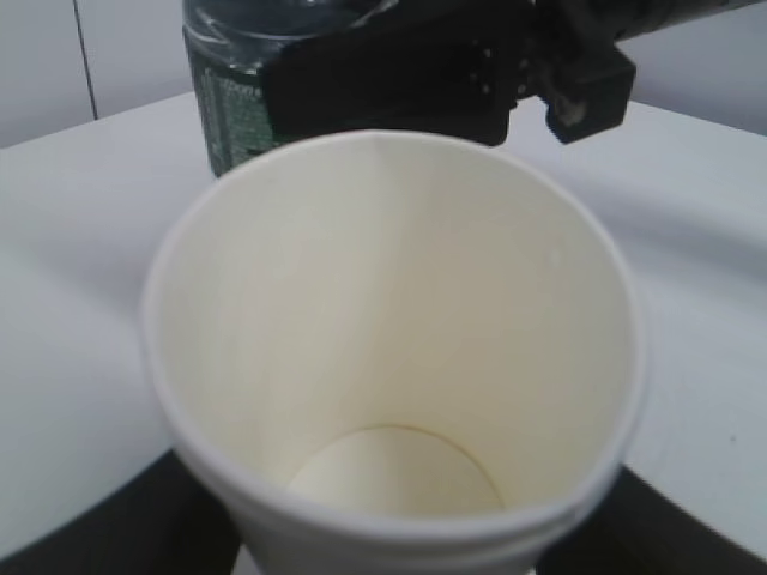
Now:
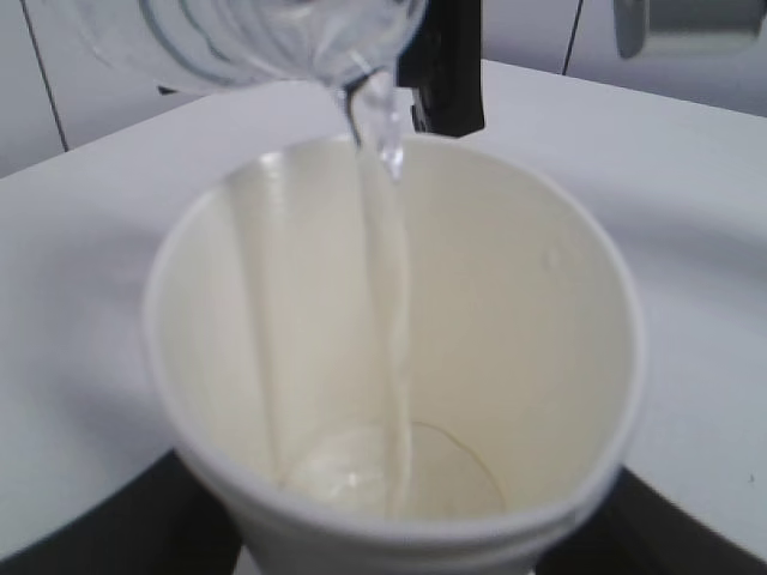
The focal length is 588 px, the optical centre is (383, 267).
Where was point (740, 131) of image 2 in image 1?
[748, 154]
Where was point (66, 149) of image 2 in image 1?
[95, 117]
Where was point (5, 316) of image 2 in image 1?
[36, 264]
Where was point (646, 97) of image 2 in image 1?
[659, 117]
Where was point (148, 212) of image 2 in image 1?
[175, 182]
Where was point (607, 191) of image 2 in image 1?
[618, 197]
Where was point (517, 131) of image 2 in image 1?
[533, 137]
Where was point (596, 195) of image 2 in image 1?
[607, 201]
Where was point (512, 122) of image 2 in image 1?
[528, 129]
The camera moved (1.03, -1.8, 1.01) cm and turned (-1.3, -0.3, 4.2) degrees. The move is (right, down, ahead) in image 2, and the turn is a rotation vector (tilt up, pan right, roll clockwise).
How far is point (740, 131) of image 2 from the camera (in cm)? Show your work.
Same point in image 1: (748, 154)
Lens distortion: small
Without the rotation = (748, 154) rotated by (1.3, 0.3, -4.2) degrees = (744, 113)
Disparity in y = 113 − 131 = -18 px
Pixels from centre = 113 − 267 = -154 px
Depth = (focal length × move down − pixels from centre × move ahead) ÷ disparity = (588 × (-1.8) − (-154) × 1.01) ÷ (-18) = (-1058.4 − (-155.54)) ÷ (-18) = -902.86 ÷ (-18) = 50.2 cm
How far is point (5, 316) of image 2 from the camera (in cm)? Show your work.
Same point in image 1: (36, 264)
Lens distortion: small
Without the rotation = (36, 264) rotated by (1.3, 0.3, -4.2) degrees = (40, 276)
Disparity in y = 276 − 316 = -40 px
Pixels from centre = 276 − 267 = 9 px
Depth = (focal length × move down − pixels from centre × move ahead) ÷ disparity = (588 × (-1.8) − 9 × 1.01) ÷ (-40) = (-1058.4 − 9.09) ÷ (-40) = -1067.49 ÷ (-40) = 26.7 cm
